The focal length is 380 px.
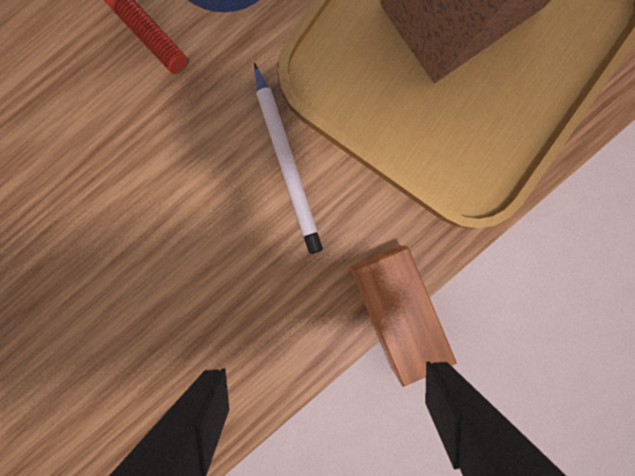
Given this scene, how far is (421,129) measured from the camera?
20.3 centimetres

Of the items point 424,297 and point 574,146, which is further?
point 574,146

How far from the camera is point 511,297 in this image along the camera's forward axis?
209 mm

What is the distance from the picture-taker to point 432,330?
0.620 feet

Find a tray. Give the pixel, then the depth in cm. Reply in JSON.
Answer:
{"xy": [459, 119], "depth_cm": 20.4}

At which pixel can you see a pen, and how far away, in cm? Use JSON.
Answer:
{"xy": [287, 164], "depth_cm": 19.6}

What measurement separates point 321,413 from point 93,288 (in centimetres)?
13.9

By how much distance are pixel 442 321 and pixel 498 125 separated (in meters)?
0.110

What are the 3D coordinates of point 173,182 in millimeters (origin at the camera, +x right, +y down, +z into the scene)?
(-77, -30, 202)

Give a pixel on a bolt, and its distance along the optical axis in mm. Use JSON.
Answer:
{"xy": [149, 33], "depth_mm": 186}

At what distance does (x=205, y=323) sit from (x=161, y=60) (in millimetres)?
136

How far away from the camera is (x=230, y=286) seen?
0.669ft

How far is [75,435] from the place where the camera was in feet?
0.664

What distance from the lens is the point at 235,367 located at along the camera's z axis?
20.5 cm

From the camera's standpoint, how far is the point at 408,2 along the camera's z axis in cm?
17.8

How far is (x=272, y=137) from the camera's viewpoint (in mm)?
198

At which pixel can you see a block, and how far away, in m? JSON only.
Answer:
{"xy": [402, 313], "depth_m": 0.188}

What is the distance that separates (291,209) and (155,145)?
80 millimetres

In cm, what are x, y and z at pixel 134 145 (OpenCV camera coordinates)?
(-9.7, -4.9, 20.1)

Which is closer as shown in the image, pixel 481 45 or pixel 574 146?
pixel 481 45
